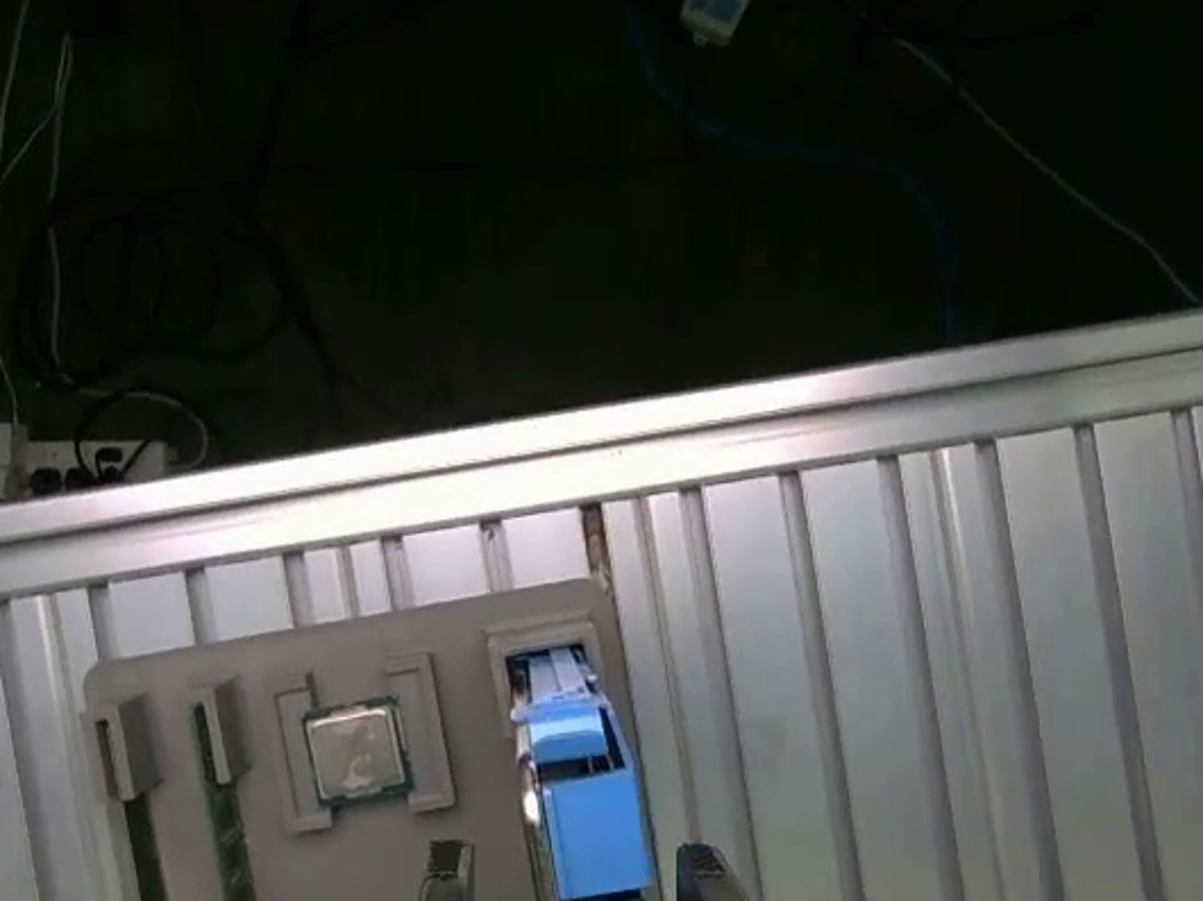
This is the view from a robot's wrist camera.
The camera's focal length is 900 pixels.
1. Range to the green memory stick in metres? Tell me briefly.
About 0.340 m from the camera.
2. What's the z-distance of the square processor chip from the camera in metres? Answer in a sentence.
I'd estimate 0.338 m.
3. What's the camera's distance to the grey fixture plate in metres? Tell me briefly.
Around 0.351 m.
4. Check whether the square processor chip measures more than 0.02 m from side to side.
yes
5. I'd like the distance from the camera to the disk. (in metres) Tell me briefly.
Close to 0.198 m.
